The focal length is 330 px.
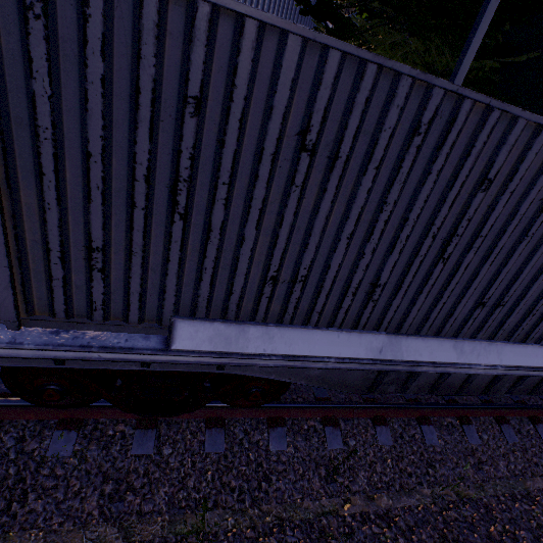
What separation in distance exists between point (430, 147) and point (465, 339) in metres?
2.49

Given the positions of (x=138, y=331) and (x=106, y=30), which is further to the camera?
(x=138, y=331)

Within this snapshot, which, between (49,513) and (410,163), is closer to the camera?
(410,163)

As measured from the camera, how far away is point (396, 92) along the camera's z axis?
2.26 m

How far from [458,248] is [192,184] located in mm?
2593

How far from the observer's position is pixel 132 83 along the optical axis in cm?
207

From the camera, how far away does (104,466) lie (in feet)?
11.6

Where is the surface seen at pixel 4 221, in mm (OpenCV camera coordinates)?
(-1835, -346, 2391)

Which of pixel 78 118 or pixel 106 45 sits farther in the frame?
pixel 78 118

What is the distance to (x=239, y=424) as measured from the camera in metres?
4.17

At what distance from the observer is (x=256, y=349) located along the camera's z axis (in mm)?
3204

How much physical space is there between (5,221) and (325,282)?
250 cm

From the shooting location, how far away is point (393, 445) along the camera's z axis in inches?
175

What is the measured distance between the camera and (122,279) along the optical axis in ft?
9.24

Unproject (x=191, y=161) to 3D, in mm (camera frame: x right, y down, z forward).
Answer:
(-559, -780, 2344)

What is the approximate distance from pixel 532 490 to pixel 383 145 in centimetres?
531

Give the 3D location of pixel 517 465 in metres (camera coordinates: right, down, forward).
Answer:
(3.67, 2.88, 4.66)

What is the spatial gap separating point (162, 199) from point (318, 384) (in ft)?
8.67

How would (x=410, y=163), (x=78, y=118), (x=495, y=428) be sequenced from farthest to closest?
1. (x=495, y=428)
2. (x=410, y=163)
3. (x=78, y=118)

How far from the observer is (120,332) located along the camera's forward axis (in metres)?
3.07

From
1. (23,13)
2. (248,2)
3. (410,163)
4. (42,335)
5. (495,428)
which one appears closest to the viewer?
(23,13)

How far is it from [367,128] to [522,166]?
1.52 meters

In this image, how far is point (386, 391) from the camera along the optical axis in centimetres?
409
